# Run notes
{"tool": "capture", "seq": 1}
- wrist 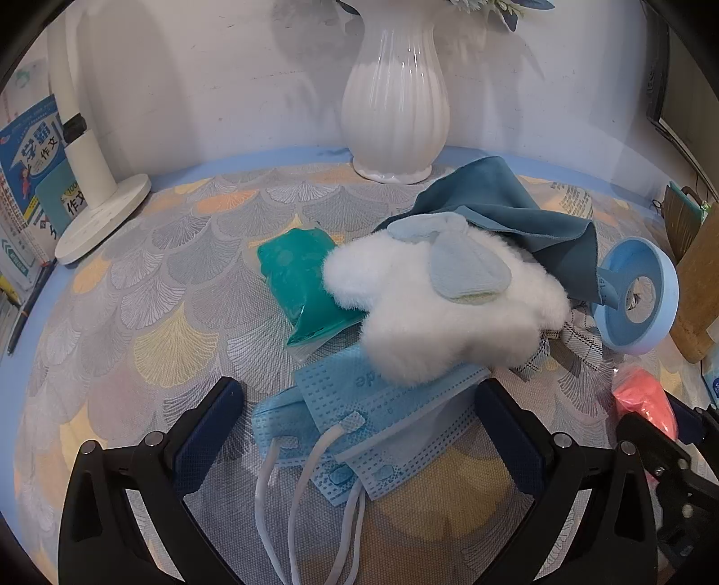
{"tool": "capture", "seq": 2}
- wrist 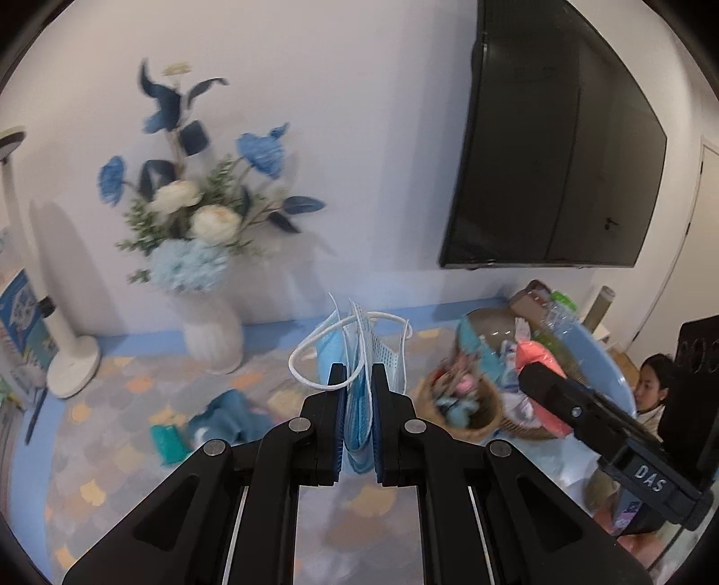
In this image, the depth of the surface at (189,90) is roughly 194 mm.
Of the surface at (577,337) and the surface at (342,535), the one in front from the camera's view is the surface at (342,535).
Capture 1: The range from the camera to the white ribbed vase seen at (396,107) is 159 mm.
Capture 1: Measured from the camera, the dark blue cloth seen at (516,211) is 101 mm away.
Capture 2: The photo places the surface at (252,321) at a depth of 480 mm.
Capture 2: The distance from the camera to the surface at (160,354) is 388 mm.
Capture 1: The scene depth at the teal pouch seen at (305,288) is 105 mm.
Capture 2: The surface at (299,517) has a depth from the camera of 230 mm.
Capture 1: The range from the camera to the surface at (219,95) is 219 mm.
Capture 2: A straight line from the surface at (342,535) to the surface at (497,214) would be 456 mm long.
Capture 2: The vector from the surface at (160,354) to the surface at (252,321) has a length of 187 mm.
